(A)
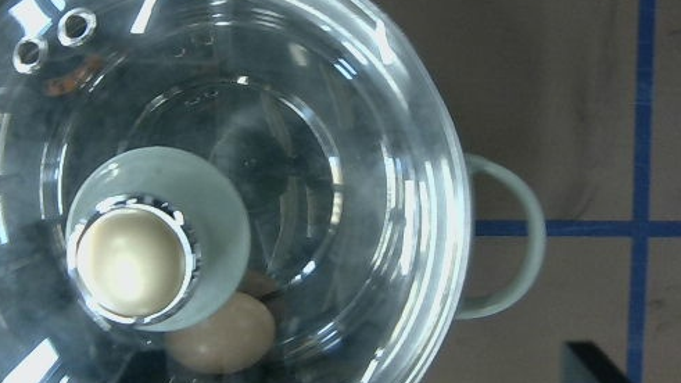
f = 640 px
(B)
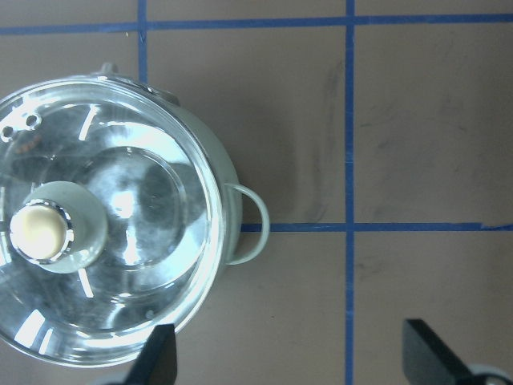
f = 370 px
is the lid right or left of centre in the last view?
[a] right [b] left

b

